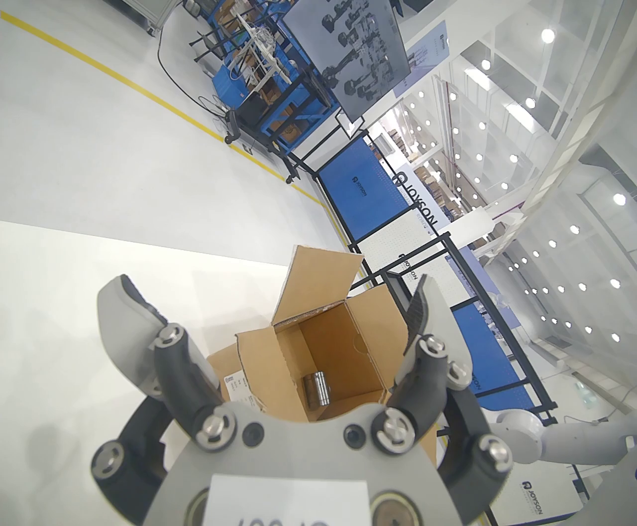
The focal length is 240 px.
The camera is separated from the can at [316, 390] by 0.5 m.
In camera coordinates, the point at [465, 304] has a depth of 2.7 m.
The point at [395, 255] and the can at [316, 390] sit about 3.0 m from each other.
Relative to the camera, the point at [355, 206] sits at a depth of 3.6 m.
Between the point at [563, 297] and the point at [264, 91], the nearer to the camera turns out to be the point at [264, 91].
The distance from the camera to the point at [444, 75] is 4.4 m.
